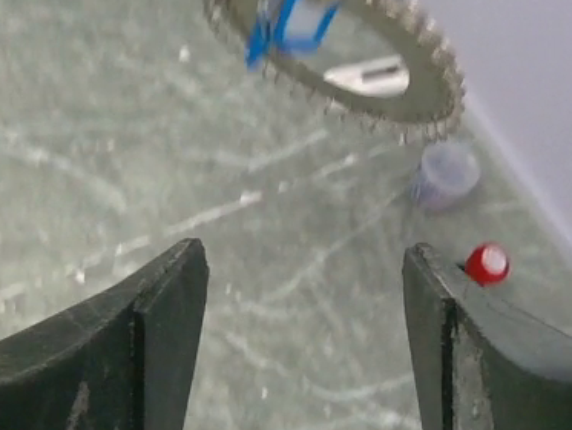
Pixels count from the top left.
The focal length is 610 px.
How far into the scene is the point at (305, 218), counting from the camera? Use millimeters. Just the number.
584
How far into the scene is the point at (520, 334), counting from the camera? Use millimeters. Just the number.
85
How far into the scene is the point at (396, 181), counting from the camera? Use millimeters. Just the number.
630
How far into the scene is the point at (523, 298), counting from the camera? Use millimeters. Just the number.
602
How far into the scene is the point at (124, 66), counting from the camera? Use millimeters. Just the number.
613
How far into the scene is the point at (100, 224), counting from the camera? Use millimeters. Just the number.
534
